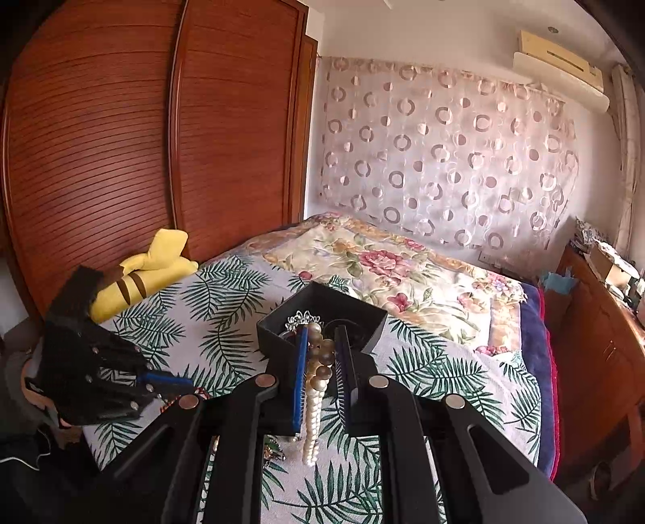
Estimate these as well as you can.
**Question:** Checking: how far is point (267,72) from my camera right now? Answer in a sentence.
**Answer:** Measured from the camera, point (267,72) is 90.7 cm away.

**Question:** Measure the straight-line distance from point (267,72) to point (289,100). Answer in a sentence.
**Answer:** The estimated distance from point (289,100) to point (267,72) is 23.3 cm.

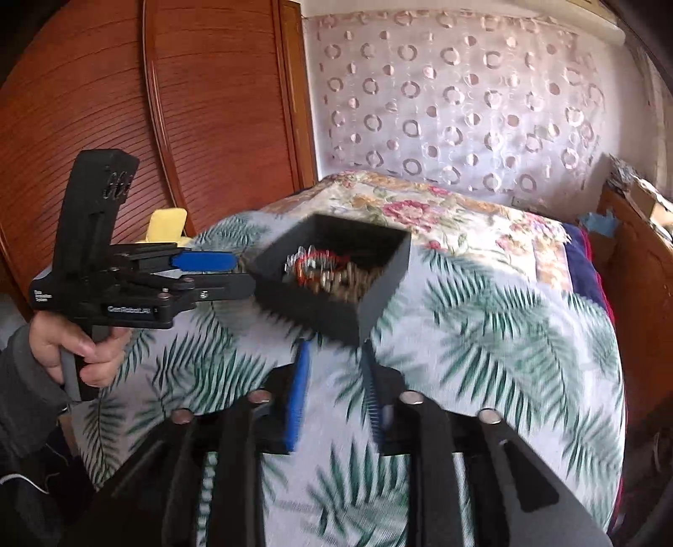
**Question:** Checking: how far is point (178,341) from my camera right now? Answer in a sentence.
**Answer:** Measured from the camera, point (178,341) is 24.7 cm away.

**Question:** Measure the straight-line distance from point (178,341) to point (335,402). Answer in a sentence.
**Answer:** The estimated distance from point (335,402) to point (178,341) is 18.7 cm.

